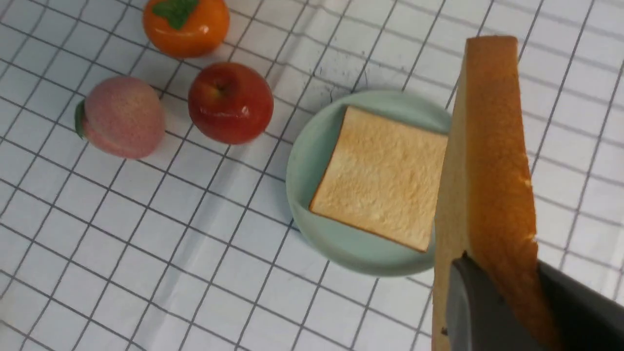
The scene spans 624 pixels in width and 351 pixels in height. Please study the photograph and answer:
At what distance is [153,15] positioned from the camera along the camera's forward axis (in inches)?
17.01

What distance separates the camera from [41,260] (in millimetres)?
448

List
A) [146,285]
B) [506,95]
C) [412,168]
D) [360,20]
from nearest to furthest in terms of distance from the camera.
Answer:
[506,95], [412,168], [146,285], [360,20]

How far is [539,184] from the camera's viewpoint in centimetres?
40.0

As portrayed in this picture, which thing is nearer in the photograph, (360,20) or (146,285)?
(146,285)

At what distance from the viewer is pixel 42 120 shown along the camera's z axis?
0.49m

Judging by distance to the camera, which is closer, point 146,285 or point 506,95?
point 506,95

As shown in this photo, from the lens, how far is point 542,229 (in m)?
0.39

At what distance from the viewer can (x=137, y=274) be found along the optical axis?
42.9 centimetres

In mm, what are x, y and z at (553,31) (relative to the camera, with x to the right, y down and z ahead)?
(229, -150, 438)

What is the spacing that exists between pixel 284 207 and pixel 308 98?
0.12 metres

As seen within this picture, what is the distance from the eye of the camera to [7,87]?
0.51m

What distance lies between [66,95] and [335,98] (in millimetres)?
299

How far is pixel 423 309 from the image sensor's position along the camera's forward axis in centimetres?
38.6

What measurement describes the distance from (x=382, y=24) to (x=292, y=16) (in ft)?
0.32

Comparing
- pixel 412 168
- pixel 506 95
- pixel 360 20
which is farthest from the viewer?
pixel 360 20

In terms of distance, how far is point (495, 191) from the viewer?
10.3cm

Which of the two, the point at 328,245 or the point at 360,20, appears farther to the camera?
the point at 360,20

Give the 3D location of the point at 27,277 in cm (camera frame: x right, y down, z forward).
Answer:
(-29.6, 9.4, 44.6)

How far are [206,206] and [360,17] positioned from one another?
25.3cm

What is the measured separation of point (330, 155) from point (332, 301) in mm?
131

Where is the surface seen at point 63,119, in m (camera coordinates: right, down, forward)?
(-0.281, -0.070, 0.484)

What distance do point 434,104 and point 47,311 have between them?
42.7 centimetres
